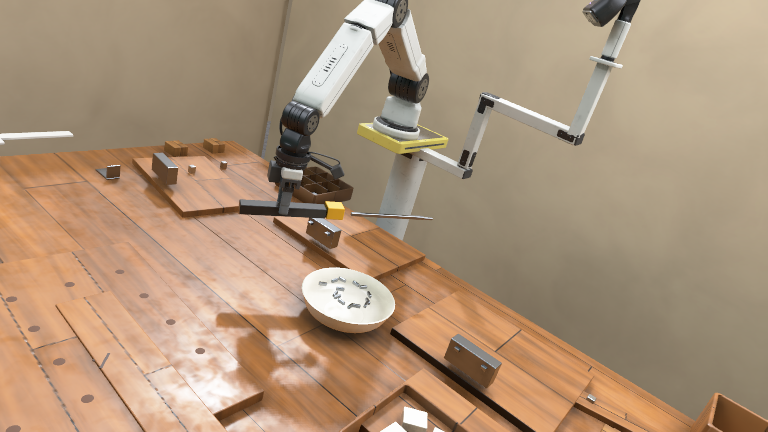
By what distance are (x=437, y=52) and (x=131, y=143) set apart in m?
1.518

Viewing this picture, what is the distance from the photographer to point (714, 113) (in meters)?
1.690

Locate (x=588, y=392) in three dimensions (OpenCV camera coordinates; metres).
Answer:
(0.431, 0.372, 1.085)

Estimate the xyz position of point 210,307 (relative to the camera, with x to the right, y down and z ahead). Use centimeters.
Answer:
(-34.0, 17.9, 101.0)

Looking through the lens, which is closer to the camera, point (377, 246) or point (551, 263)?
point (377, 246)

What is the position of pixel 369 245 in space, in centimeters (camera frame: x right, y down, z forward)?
(-3.9, 7.9, 138.4)

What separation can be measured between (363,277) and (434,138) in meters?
0.566

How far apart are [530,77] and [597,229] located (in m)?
0.649

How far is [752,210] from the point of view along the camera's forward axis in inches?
65.86

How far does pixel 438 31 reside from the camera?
2248 mm

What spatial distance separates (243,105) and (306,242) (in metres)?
1.821

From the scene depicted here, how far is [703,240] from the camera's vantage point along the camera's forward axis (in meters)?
1.772

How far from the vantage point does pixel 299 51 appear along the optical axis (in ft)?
9.091

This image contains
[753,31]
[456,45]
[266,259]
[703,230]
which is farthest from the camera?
[456,45]

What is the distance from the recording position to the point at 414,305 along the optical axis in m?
1.210

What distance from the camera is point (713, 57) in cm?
166.6

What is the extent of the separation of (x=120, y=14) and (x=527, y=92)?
1735mm

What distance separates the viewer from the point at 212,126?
9.208ft

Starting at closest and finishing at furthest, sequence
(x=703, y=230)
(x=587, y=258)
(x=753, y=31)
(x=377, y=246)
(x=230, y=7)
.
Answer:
(x=377, y=246), (x=753, y=31), (x=703, y=230), (x=587, y=258), (x=230, y=7)

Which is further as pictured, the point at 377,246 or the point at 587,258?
the point at 587,258

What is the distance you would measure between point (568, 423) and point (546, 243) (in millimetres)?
1210

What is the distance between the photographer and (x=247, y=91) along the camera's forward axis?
288.1cm

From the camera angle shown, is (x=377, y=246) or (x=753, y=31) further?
(x=753, y=31)
